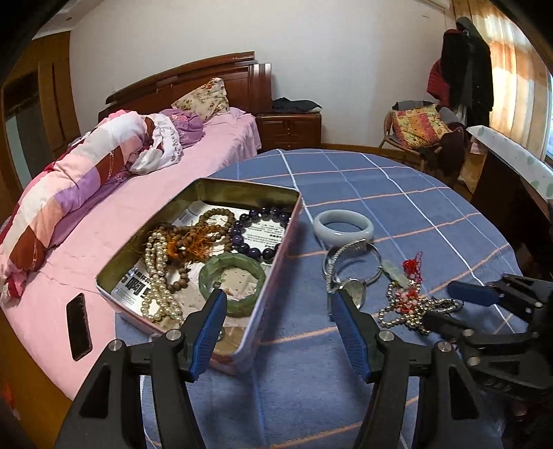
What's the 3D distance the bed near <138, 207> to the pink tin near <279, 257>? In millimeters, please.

It's about 635 millimeters.

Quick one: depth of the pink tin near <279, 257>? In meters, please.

It's about 0.168 meters away.

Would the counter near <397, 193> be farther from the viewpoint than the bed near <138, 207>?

no

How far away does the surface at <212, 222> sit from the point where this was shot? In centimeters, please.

Approximately 26.2 centimeters.

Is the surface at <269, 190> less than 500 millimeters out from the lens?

yes

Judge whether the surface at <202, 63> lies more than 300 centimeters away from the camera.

no

